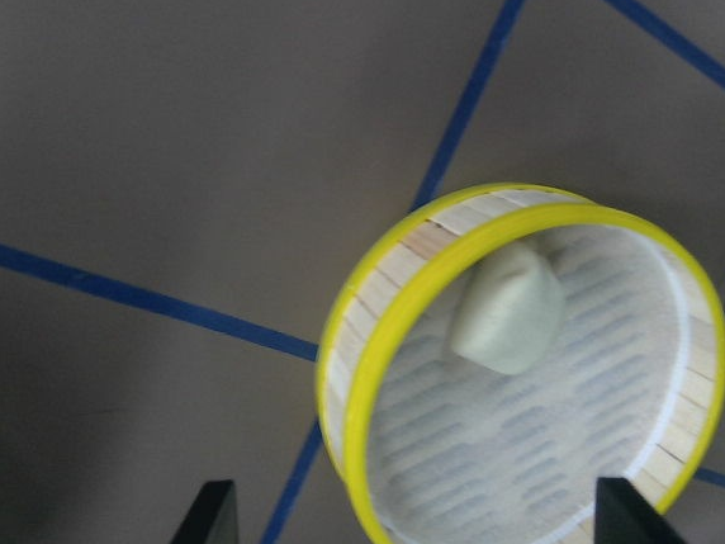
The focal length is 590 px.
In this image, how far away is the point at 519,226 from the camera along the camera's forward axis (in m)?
0.247

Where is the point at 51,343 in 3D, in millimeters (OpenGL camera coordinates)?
(-144, -33, -273)

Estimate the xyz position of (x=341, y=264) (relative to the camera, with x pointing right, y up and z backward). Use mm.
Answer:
(-11, 4, -305)

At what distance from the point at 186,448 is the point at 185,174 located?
143mm

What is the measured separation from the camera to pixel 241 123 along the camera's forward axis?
0.271 meters

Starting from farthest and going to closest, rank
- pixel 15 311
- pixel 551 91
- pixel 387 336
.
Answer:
pixel 551 91 > pixel 15 311 > pixel 387 336

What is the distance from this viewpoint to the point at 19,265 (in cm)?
25.9

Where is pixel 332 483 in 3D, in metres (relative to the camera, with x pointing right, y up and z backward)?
(-0.017, -0.124, -0.343)

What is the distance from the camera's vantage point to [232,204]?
28.0 centimetres

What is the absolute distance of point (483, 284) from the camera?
283mm

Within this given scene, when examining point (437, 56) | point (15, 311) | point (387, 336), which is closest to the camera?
point (387, 336)

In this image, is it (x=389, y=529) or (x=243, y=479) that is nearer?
(x=389, y=529)

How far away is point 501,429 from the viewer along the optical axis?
1.044 feet

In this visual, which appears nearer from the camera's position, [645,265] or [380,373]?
[380,373]

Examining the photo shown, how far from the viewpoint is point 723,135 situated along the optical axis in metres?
0.358

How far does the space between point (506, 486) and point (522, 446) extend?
2.4cm

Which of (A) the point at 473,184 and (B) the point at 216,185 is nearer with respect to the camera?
(B) the point at 216,185

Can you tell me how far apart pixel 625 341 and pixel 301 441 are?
0.187 metres

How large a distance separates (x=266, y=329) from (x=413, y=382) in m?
0.080

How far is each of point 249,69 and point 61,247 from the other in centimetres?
11.6

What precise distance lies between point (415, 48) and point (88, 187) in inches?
6.48

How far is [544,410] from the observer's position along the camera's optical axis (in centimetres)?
32.4

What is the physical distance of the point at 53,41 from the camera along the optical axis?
0.786 feet
